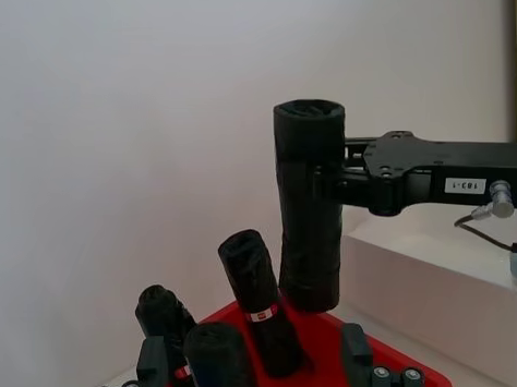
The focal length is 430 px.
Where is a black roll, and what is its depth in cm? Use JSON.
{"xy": [244, 253], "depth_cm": 39.1}
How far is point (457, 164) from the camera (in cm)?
24.7
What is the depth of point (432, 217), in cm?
58.7
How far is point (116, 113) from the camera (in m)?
0.476
